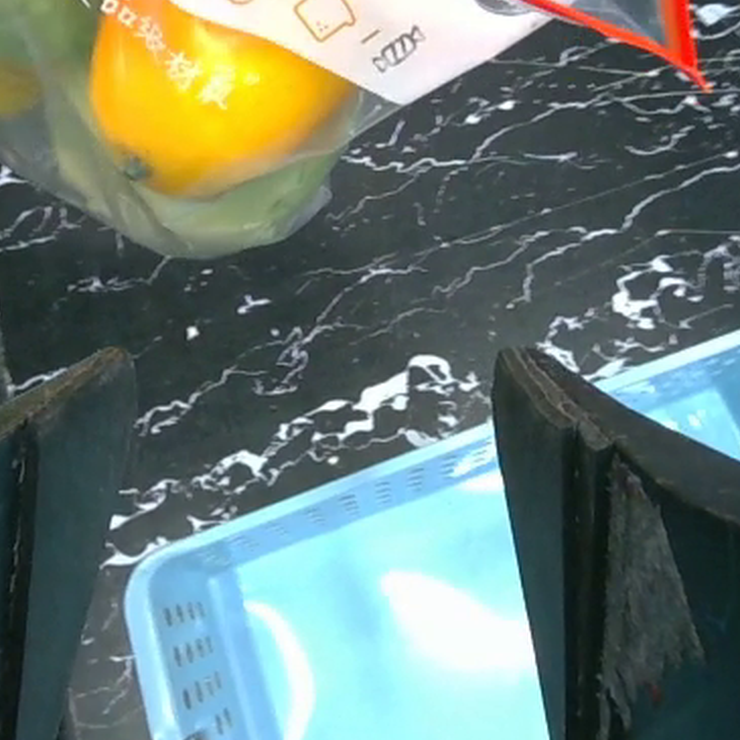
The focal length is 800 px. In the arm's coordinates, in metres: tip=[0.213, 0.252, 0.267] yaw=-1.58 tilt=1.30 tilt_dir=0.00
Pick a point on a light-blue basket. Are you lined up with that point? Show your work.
Light-blue basket: pixel (349, 617)
Going straight down, the gripper lands at: (343, 499)
Gap right in the image: about 0.000 m
Gap up in the image: about -0.042 m
Image right, in the arm's axes = (cos(yaw), sin(yaw)) = (cos(-1.58), sin(-1.58)) = (-0.009, -1.000)
Image up, in the arm's axes = (-sin(yaw), cos(yaw)) = (1.000, -0.009)
Move = gap right * image right + gap up * image up = 0.000 * (-0.009, -1.000) + (-0.042) * (1.000, -0.009) = (-0.042, 0.000) m
Goal = tip + move = (0.213, 0.252) + (-0.042, 0.000) = (0.171, 0.252) m
Distance to move = sqrt((-0.042)^2 + 0.000^2) = 0.042 m
Lined up (within 0.02 m)? 0.042 >= 0.02, so no
